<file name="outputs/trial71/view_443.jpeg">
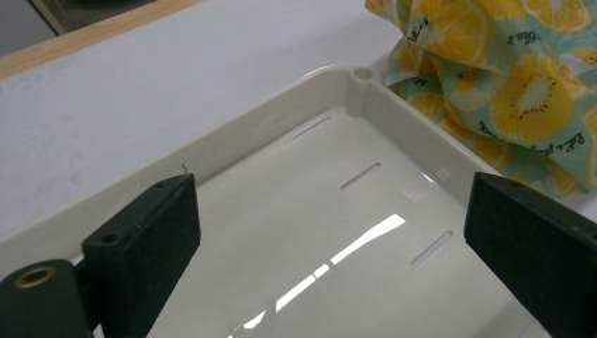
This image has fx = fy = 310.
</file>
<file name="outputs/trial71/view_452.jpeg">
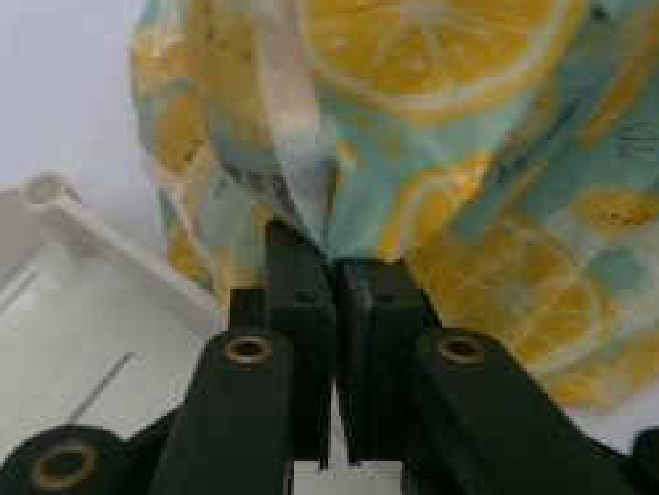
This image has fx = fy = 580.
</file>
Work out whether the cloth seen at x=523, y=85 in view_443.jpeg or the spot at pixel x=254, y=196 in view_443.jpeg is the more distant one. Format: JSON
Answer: {"estimate": "spot at pixel x=254, y=196 in view_443.jpeg"}
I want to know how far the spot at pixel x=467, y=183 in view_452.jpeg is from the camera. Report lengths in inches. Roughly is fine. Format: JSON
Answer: {"estimate_in": 4}
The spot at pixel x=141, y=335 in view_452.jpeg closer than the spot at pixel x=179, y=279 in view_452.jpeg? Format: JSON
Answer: {"estimate": false}
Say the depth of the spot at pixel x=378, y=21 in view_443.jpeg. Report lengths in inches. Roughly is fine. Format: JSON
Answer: {"estimate_in": 12}
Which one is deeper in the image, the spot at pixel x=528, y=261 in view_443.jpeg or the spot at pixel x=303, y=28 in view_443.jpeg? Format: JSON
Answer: {"estimate": "spot at pixel x=303, y=28 in view_443.jpeg"}
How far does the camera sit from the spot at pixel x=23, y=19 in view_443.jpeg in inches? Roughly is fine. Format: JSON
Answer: {"estimate_in": 40}
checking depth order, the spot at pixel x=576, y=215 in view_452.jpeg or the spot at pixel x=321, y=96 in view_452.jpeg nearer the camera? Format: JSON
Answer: {"estimate": "spot at pixel x=321, y=96 in view_452.jpeg"}
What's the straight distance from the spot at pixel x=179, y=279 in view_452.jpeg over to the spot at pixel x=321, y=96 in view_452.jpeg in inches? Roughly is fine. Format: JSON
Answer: {"estimate_in": 4}
